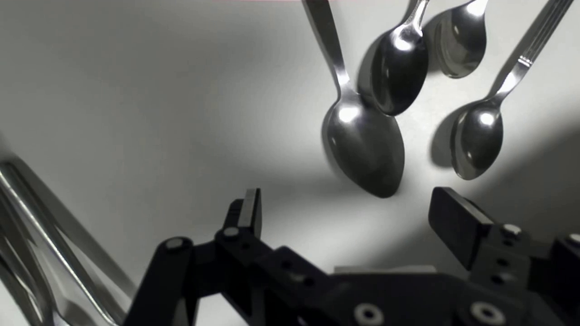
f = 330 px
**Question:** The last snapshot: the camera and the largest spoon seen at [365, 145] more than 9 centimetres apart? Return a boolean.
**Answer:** true

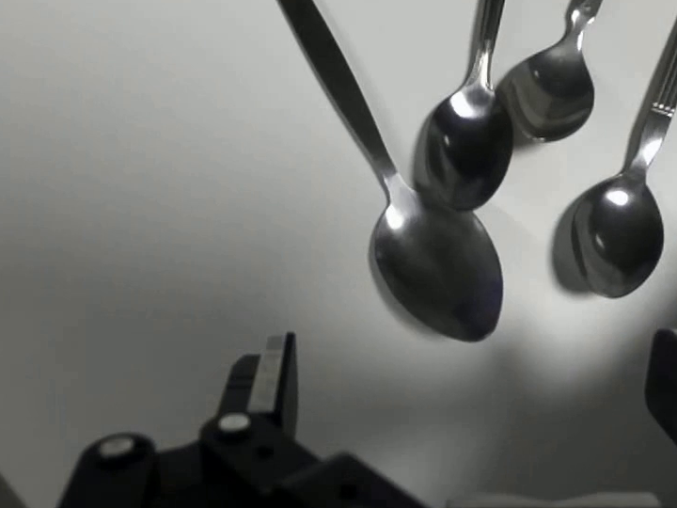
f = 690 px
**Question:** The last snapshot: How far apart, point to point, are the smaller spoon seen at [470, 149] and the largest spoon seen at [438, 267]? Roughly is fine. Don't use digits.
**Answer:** four centimetres

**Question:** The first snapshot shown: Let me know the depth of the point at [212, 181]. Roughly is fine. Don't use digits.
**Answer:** twenty centimetres

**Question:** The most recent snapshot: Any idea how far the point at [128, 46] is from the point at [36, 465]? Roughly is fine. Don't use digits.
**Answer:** fifteen centimetres

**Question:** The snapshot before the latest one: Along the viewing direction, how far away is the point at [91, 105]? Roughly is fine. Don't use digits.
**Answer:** nineteen centimetres

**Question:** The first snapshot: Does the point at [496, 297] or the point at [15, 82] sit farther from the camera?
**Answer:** the point at [15, 82]

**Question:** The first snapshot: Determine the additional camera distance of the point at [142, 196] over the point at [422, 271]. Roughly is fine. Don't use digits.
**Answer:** eleven centimetres

